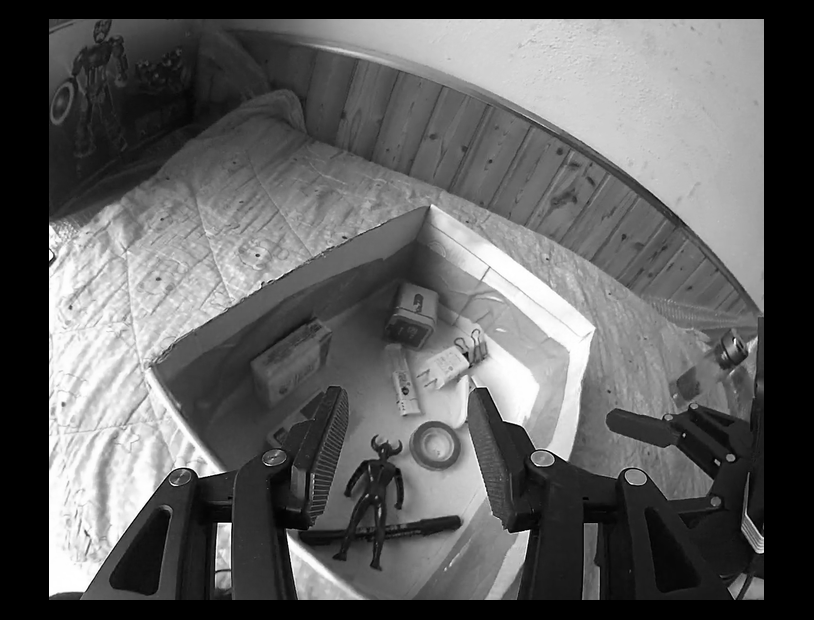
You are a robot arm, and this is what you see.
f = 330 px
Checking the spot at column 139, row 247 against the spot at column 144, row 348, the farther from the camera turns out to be the spot at column 139, row 247.
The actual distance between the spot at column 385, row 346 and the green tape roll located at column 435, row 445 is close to 116 millimeters.
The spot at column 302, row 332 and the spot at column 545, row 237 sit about 574 millimeters from each other.
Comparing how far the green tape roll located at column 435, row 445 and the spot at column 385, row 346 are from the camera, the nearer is the green tape roll located at column 435, row 445.
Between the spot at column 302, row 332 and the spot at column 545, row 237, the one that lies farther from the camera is the spot at column 545, row 237.
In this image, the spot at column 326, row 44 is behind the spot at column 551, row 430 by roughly 250 millimeters.
